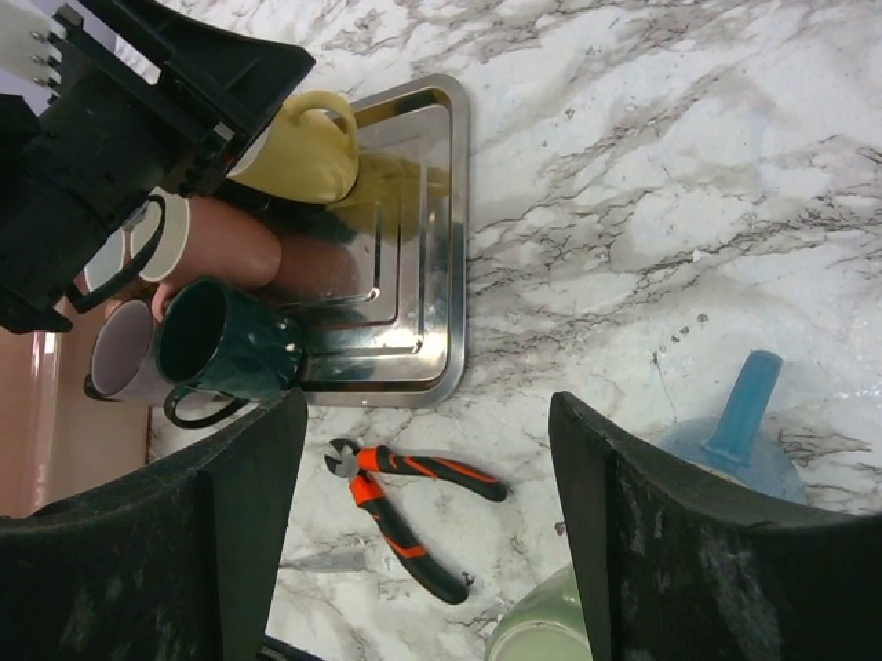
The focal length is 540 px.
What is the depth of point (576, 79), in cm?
37.0
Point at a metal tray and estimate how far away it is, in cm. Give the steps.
Location: (383, 329)
Edge pixels: (372, 404), (378, 93)
Apparent span = √((378 - 372)² + (404 - 93)²) = 311 px
Real span ≈ 25.9 cm
Distance from the camera = focal length × real span / apparent span = 540 × 25.9 / 311 = 45.0 cm
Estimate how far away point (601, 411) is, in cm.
33.7
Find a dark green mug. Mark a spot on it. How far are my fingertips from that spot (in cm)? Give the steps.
Where the fingertips would meet: pixel (424, 405), depth ≈ 14.9 cm
Dark green mug: pixel (225, 343), depth ≈ 39.8 cm
Ahead = object depth - fingertip depth = 39.8 - 14.9 = 24.9 cm
Right of the fingertips ≈ -15.7 cm
Down from the fingertips ≈ -1.3 cm
Straight-line distance = √(ahead² + right² + down²) = √(24.9² + (-15.7)² + (-1.3)²) = 29.5 cm
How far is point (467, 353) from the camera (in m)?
0.39
